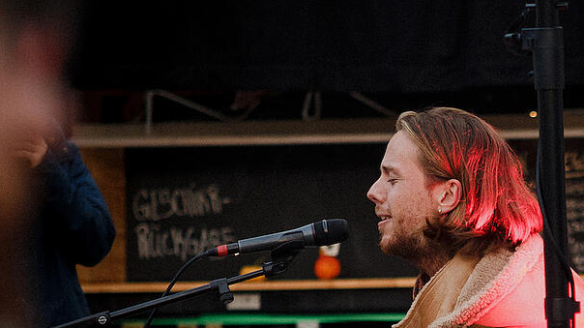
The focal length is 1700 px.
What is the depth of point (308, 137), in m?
4.041
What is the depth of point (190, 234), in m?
4.198
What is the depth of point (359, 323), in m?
4.110
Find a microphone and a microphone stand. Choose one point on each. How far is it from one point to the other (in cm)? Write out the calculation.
Microphone: pixel (289, 238), depth ≈ 286.0 cm
Microphone stand: pixel (149, 306), depth ≈ 273.8 cm
Difference across the image ≈ 24.0 cm
Depth difference = 286.0 − 273.8 = 12.2 cm
Distance = √(difference across the image² + depth difference²) = √(24.0² + 12.2²) = 26.9 cm
